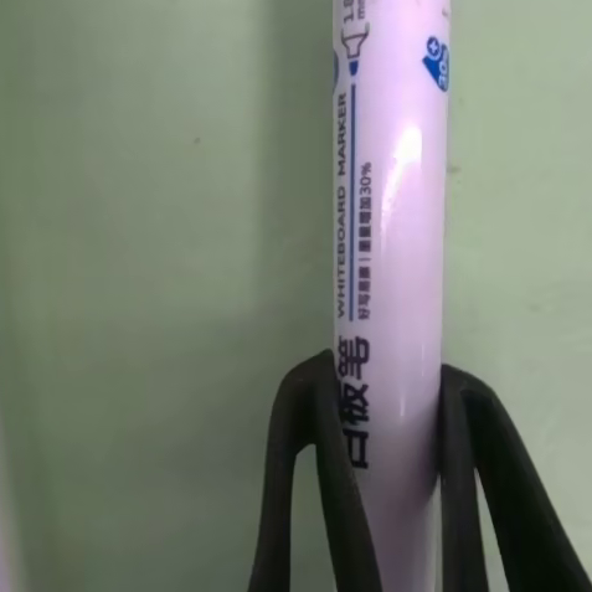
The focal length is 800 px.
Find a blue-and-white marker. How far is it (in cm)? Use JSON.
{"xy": [402, 168], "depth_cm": 14.2}
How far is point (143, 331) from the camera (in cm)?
14.1
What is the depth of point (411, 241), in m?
0.145
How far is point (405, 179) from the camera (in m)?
0.143
